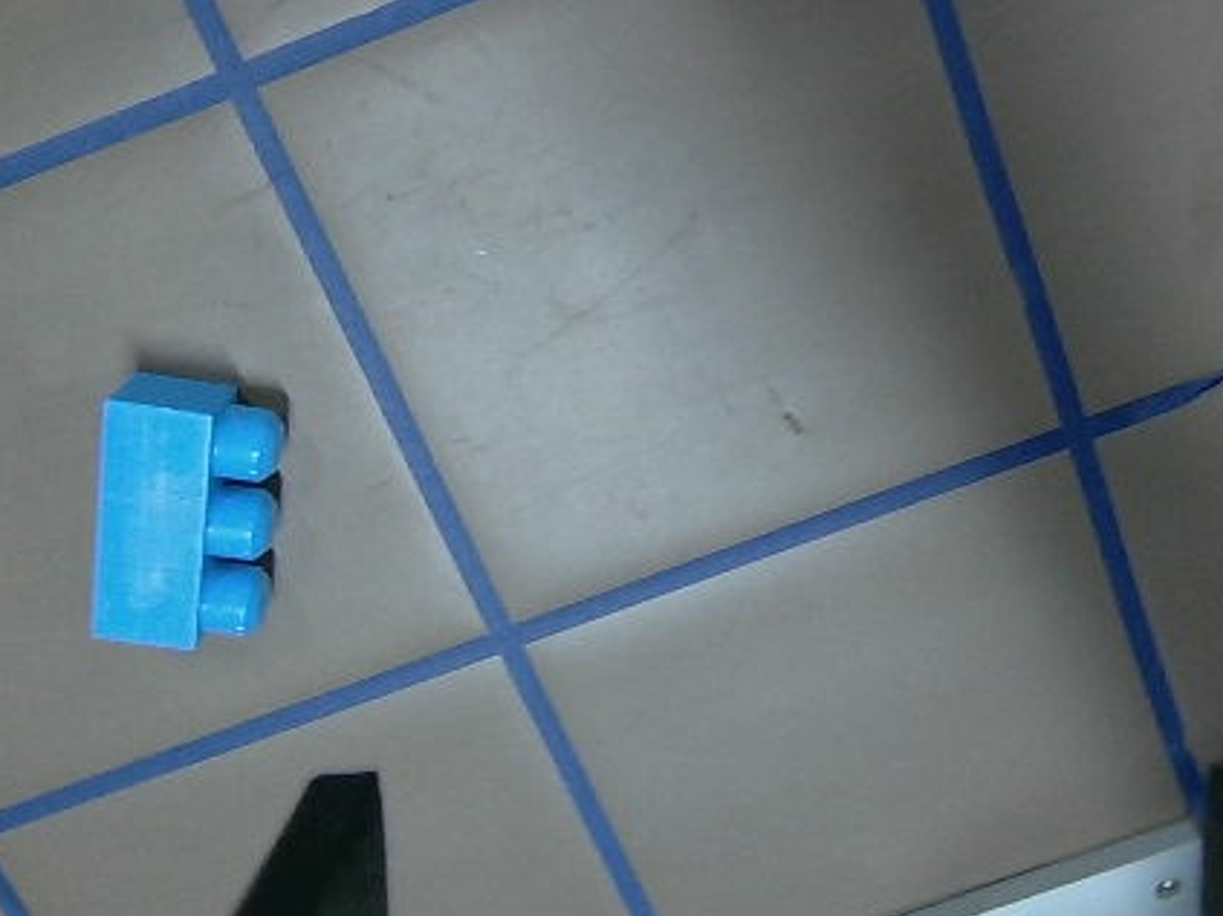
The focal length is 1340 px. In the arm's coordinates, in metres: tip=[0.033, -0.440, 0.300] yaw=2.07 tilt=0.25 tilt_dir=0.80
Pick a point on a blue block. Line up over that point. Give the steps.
Blue block: pixel (177, 518)
Spot straight below the gripper: (659, 160)
Gap right in the picture ~ -0.164 m
Gap up in the picture ~ -0.107 m
Picture right, in the arm's axes = (cos(yaw), sin(yaw)) = (cos(2.07), sin(2.07)) = (-0.479, 0.878)
Picture up, in the arm's axes = (-sin(yaw), cos(yaw)) = (-0.878, -0.479)
Move = gap right * picture right + gap up * picture up = -0.164 * (-0.479, 0.878) + (-0.107) * (-0.878, -0.479) = (0.173, -0.093) m
Goal = tip + move = (0.033, -0.440) + (0.173, -0.093) = (0.206, -0.533) m
Distance to move = sqrt(0.173**2 + (-0.093)**2) = 0.196 m
Lined up before the move (within 0.02 m)? 0.196 >= 0.02, so no
